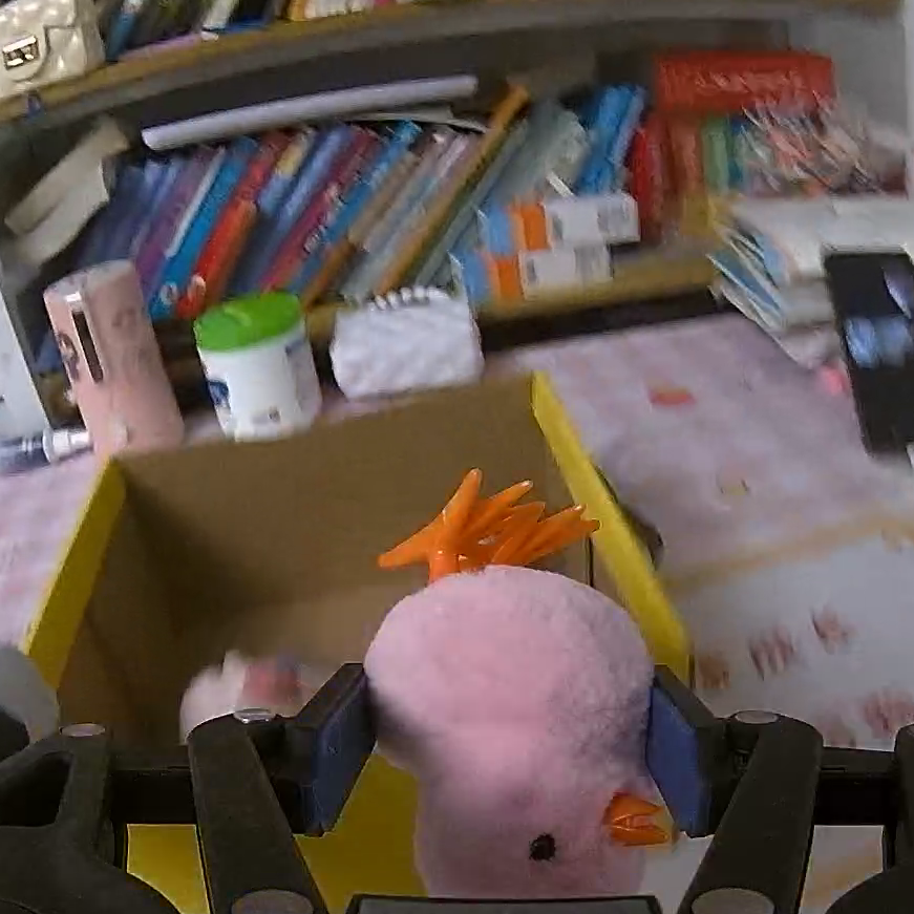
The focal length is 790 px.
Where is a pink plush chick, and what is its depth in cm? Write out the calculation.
Pixel: (508, 677)
Opposite edges: (382, 745), (645, 721)
Span in the image = sqrt((645 - 382)^2 + (745 - 721)^2) = 264 px
Physical span: about 4.2 cm
Depth = focal length * physical span / span in the image = 790 * 4.2 / 264 = 12.6 cm
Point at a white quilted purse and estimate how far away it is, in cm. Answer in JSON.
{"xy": [30, 42], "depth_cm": 49.5}
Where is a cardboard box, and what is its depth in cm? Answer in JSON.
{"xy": [211, 549], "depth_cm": 42.5}
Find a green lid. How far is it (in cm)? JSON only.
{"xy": [246, 321], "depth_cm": 60.2}
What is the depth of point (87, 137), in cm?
61.8
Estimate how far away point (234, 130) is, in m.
0.63
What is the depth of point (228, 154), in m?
0.67
